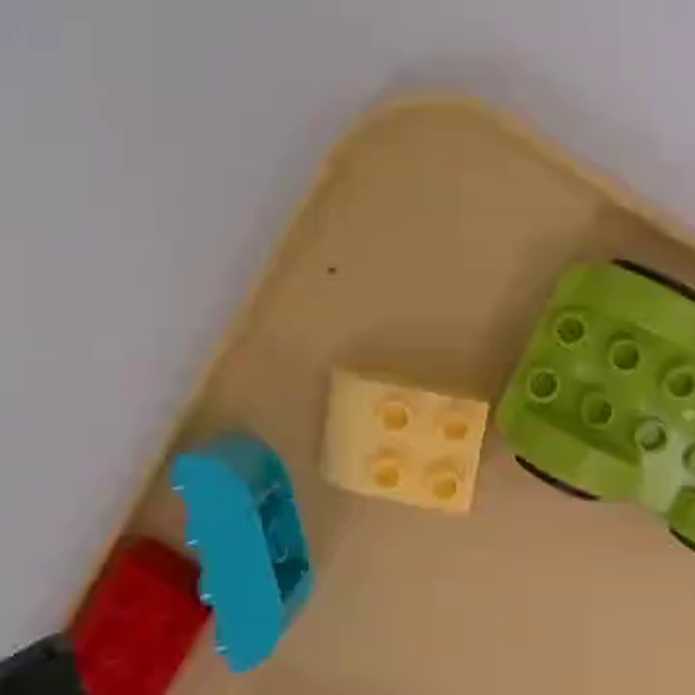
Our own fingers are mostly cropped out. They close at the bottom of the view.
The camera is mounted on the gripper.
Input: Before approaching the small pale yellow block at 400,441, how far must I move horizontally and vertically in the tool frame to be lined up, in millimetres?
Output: left 15, down 34
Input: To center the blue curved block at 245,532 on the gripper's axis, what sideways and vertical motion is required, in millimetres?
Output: left 58, down 56
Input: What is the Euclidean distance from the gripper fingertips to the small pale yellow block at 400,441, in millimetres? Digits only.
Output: 127
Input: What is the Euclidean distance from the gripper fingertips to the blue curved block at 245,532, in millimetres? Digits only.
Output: 133
